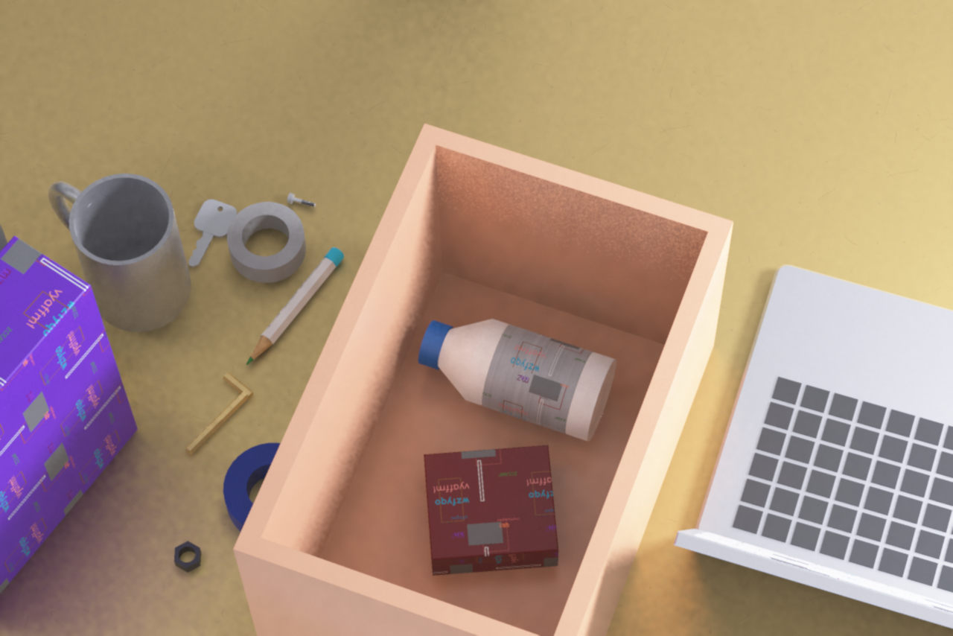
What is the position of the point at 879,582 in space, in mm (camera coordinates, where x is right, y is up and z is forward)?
(253, -166, 1569)

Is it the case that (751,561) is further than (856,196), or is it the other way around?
(856,196)

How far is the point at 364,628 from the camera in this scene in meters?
1.45

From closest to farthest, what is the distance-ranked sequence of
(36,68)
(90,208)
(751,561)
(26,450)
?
(751,561) < (26,450) < (90,208) < (36,68)

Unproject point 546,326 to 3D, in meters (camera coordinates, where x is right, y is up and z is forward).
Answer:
(0.047, -0.006, 1.664)

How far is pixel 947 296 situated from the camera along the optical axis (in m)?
1.67

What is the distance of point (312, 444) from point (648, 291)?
0.26 m

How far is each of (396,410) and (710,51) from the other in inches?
13.93

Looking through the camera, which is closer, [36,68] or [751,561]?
[751,561]

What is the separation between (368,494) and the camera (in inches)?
63.43

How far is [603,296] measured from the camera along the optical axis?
162.8 centimetres

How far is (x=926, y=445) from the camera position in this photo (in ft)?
5.29

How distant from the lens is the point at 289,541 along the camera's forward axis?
4.906 ft

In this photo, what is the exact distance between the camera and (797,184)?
5.623 feet

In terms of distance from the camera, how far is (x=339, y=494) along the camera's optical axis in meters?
1.59

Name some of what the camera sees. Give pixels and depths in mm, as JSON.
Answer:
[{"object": "hex key", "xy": [225, 413], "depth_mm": 1636}]

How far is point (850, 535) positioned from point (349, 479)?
1.055 ft

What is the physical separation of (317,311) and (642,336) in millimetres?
218
